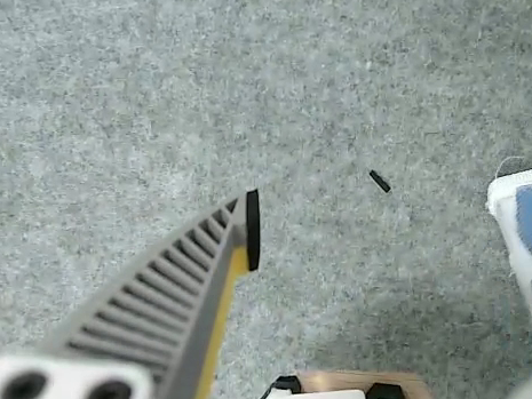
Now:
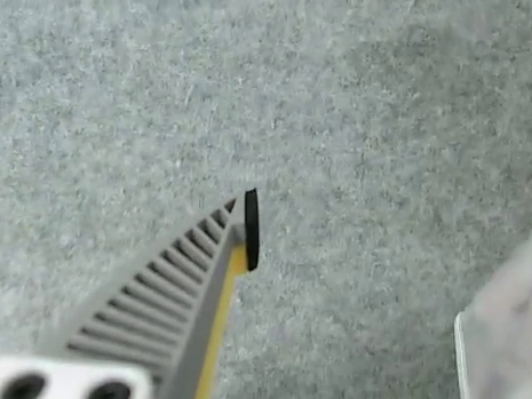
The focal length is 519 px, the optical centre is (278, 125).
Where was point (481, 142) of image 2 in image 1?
out of view
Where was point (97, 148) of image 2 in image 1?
[283, 37]
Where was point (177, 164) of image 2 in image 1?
[366, 66]
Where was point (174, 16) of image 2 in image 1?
out of view
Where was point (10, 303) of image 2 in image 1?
[179, 185]
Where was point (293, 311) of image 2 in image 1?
[464, 238]
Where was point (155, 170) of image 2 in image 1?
[340, 70]
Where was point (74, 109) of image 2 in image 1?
out of view
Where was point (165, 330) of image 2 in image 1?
on the gripper
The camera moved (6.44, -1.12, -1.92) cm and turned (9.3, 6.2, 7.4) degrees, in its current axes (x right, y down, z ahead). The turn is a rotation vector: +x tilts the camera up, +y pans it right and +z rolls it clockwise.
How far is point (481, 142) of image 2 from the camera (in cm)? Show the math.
In image 1: out of view, so can't triangulate
Depth ≈ 27.8 cm
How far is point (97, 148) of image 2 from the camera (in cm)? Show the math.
In image 1: (283, 37)
Lens distortion: small
Corrected for the turn = (283, 37) rotated by (-9.3, -6.2, -7.4) degrees = (221, 125)
Shift in x = 221 − 97 = 124 px
Pixels from centre = 221 − 278 = -57 px
Depth = (focal length × move right − pixels from centre × move ahead) ÷ shift = (519 × 6.44 − (-57) × (-1.92)) ÷ 124 = (3342.36 − 109.44) ÷ 124 = 3232.92 ÷ 124 = 26.1 cm
